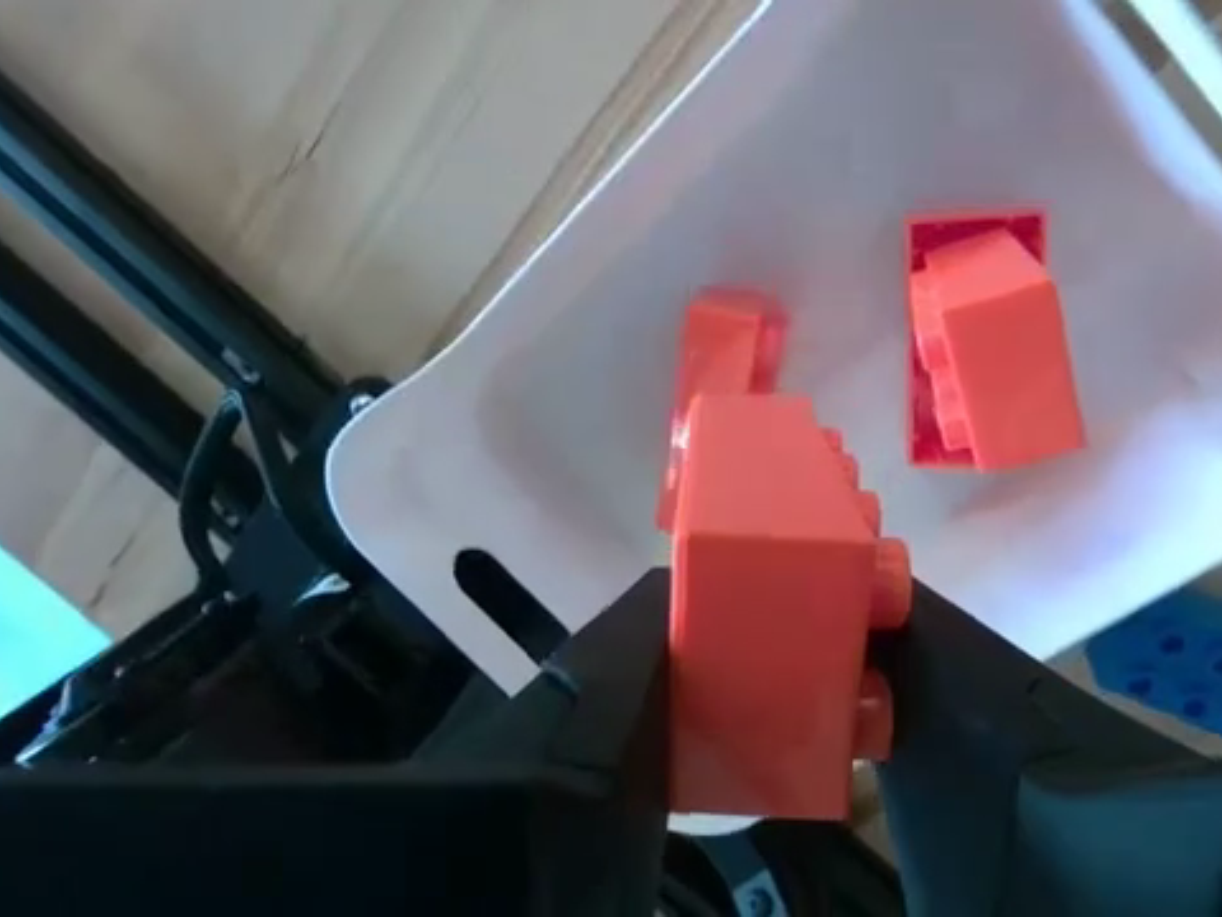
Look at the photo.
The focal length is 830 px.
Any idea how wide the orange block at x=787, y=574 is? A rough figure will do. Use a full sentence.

The orange block at x=787, y=574 has a width of 1 in.

